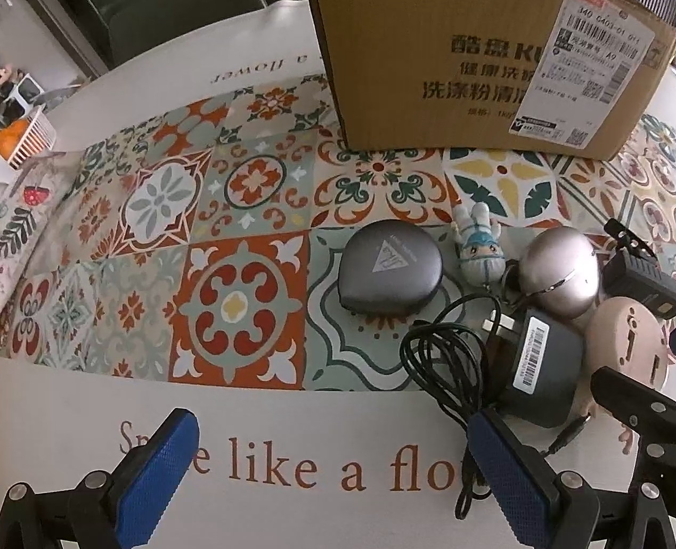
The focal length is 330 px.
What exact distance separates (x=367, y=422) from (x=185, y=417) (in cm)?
10.2

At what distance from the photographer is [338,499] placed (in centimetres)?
14.7

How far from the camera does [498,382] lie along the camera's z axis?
0.433 feet

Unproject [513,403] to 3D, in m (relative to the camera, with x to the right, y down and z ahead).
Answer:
(0.082, 0.057, 0.128)

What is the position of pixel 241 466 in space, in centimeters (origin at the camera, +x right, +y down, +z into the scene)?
(-5.7, 11.0, 16.1)

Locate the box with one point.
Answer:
[486,53]

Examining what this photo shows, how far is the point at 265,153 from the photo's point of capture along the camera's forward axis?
0.25m

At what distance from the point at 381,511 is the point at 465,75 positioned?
254mm

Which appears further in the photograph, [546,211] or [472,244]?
[546,211]

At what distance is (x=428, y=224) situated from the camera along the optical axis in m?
0.20

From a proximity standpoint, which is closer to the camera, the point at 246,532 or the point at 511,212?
the point at 246,532

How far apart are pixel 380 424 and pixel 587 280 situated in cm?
14.3

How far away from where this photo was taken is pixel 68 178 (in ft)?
0.97

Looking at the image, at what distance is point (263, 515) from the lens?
0.484 feet

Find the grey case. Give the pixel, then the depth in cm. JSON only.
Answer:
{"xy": [390, 271], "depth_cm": 16.5}

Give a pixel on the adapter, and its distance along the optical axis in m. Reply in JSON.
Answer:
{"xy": [545, 367], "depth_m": 0.130}

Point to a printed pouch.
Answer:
(12, 218)

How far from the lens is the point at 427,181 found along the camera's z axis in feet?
0.71

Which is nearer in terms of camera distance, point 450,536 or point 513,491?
point 513,491

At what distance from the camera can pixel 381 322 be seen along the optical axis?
18.4 centimetres

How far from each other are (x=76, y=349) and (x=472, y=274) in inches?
12.15

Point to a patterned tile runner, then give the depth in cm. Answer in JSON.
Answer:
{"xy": [241, 309], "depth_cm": 20.0}
